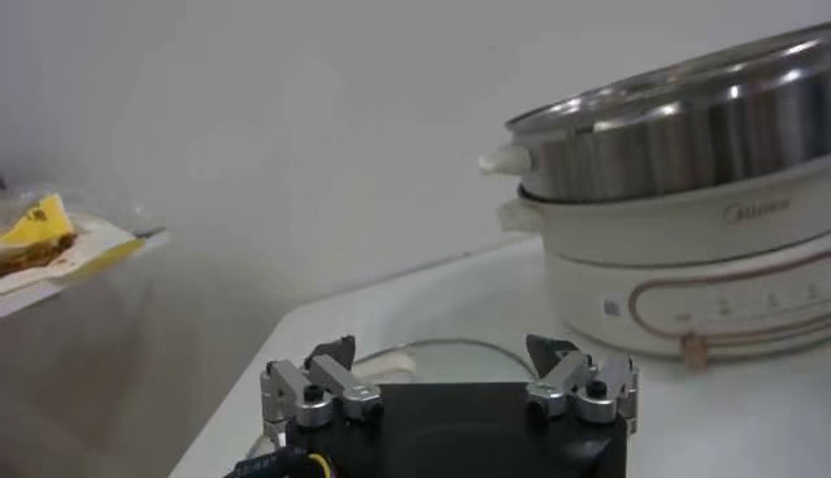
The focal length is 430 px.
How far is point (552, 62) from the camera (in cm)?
67.6
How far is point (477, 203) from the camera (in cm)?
74.3
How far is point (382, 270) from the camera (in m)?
0.78
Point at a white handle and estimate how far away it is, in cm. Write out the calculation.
Pixel: (509, 160)
Opposite edges: (479, 159), (530, 159)
Size in the image = 530 − 479 = 51 px
Real size ≈ 4.9 cm
Distance from the camera = focal length × real size / size in the image = 430 × 4.9 / 51 = 41.3 cm
